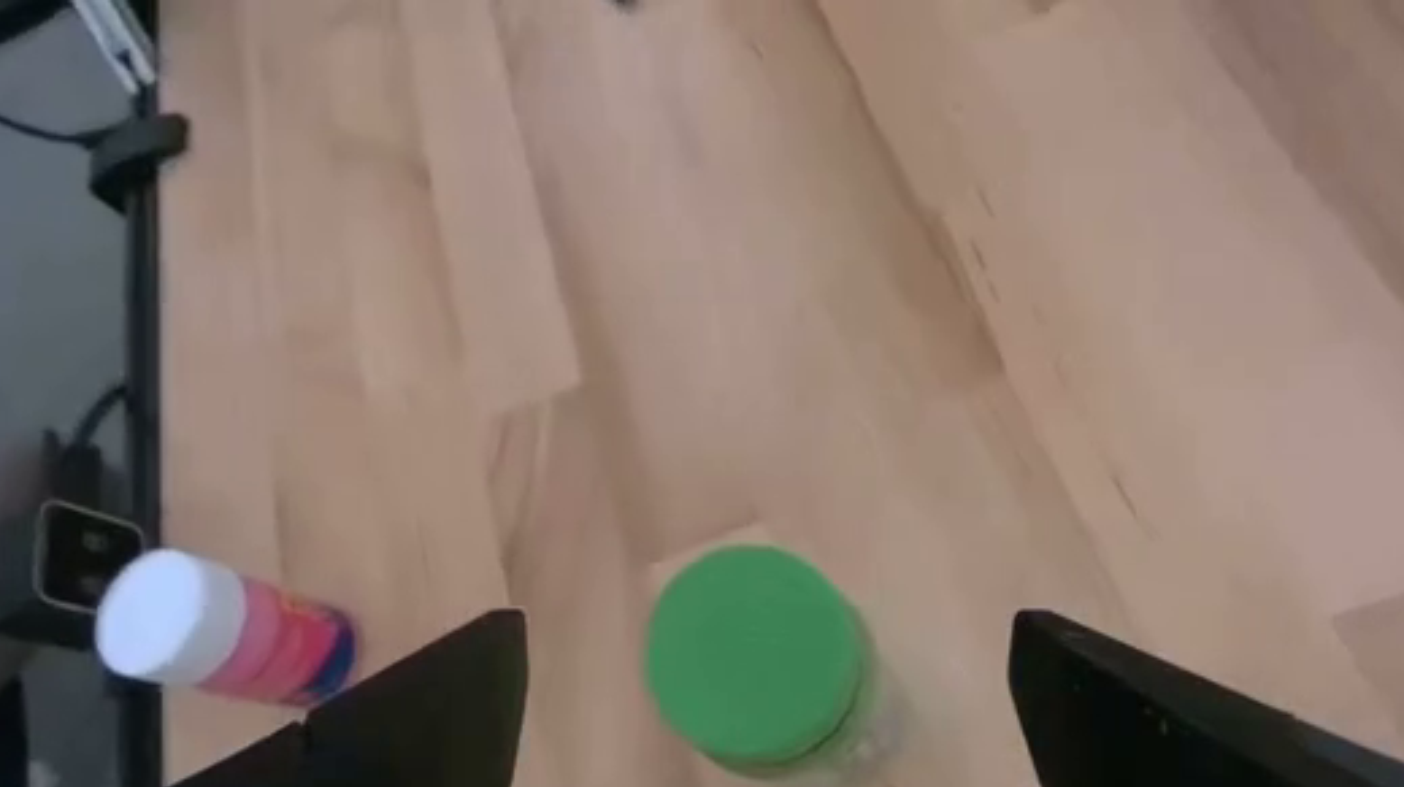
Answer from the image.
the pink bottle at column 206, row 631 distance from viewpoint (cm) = 25.3
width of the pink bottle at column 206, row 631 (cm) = 3.6
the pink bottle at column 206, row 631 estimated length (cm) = 7.9
